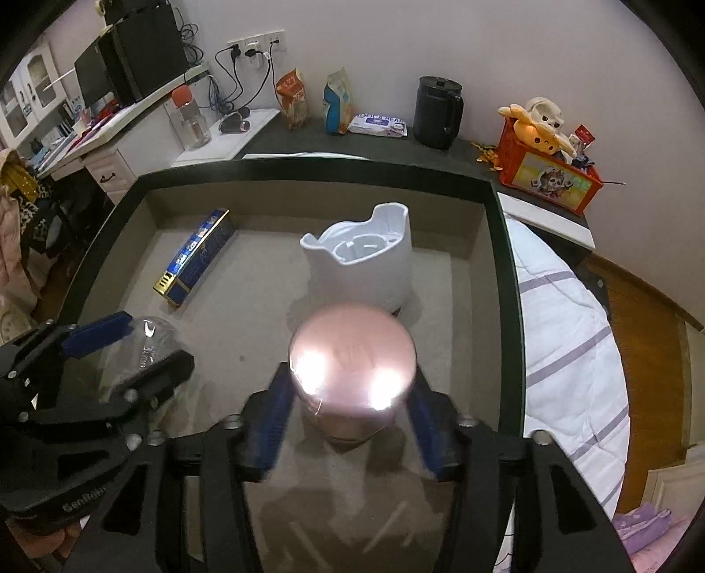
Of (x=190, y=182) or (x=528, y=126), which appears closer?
(x=190, y=182)

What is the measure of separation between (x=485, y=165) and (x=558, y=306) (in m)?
0.749

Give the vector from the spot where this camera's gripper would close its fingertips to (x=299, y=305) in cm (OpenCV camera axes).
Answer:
(-3.0, -3.4, 3.5)

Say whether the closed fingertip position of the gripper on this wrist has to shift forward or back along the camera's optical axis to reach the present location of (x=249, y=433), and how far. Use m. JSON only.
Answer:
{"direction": "back", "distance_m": 0.057}

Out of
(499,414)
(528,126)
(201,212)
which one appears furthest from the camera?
(528,126)

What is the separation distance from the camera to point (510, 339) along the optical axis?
10.1cm

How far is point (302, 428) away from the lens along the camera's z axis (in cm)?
13.2

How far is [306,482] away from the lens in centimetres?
11.8

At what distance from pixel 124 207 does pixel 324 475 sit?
246 millimetres

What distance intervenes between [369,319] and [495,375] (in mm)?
66

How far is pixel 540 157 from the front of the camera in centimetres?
52.4

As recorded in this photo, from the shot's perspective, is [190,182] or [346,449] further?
[190,182]

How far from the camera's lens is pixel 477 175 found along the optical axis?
674mm

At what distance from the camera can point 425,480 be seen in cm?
11.6

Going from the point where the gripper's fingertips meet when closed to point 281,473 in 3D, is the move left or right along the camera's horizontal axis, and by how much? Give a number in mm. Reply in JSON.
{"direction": "left", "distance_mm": 36}

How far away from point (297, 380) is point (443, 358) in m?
0.091

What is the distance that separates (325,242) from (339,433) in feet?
0.308

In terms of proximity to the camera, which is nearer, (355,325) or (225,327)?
(355,325)

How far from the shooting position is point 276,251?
18.4 cm

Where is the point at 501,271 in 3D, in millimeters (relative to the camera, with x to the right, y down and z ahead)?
(76, -15, 119)

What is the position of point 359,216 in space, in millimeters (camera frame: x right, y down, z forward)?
(8, -59, 180)

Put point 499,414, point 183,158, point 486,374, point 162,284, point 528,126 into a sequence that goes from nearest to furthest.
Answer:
point 499,414, point 486,374, point 162,284, point 528,126, point 183,158

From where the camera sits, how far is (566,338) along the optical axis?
0.142 metres

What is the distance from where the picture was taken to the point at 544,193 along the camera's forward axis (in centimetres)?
61.5

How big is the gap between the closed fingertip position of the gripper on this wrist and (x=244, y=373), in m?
0.063

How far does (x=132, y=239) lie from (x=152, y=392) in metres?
0.161

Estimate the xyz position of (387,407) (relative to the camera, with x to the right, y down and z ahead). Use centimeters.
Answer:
(1.3, 3.6, 8.8)
